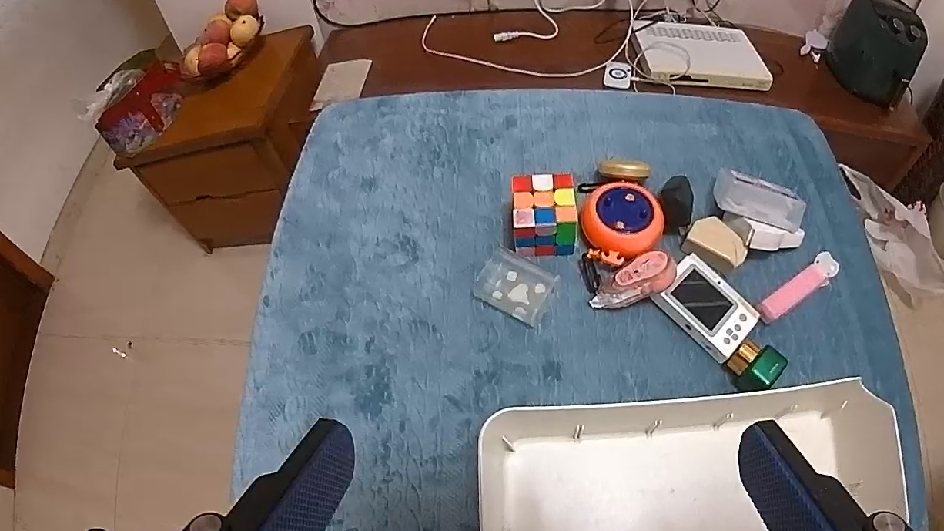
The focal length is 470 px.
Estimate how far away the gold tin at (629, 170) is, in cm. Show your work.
Actual span: about 5.3 cm
Edges: (597, 169), (650, 172)
Span in the image = sqrt((650 - 597)^2 + (172 - 169)^2) = 53 px
Depth = focal length * actual span / span in the image = 470 * 5.3 / 53 = 47.0 cm
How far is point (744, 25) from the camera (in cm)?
114.2
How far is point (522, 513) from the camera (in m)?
0.337
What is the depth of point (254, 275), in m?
1.152
